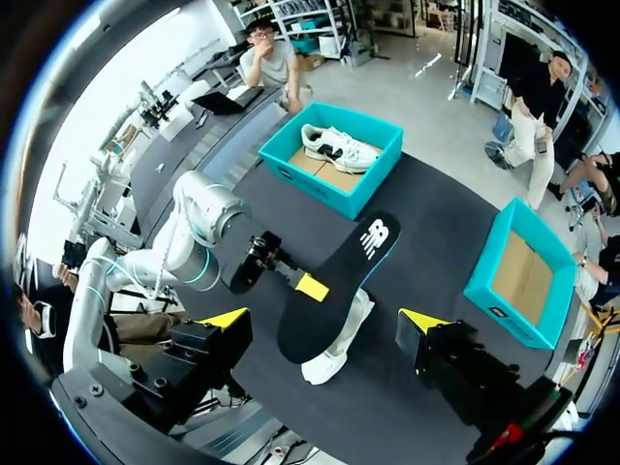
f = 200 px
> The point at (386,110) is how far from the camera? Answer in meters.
1.815 m
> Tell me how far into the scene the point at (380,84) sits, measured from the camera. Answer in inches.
78.9 in
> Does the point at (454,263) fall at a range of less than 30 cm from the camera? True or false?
false
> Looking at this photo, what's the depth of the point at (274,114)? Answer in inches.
45.5 in
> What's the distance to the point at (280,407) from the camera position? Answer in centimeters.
45.8 cm
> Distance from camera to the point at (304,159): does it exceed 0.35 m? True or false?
true
